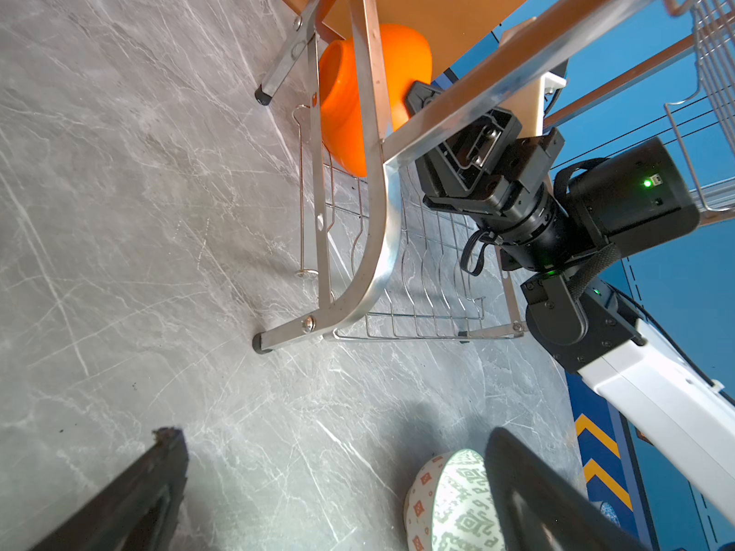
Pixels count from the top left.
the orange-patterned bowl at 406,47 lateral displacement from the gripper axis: 5.1 cm right
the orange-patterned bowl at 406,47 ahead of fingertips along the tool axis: 19.6 cm
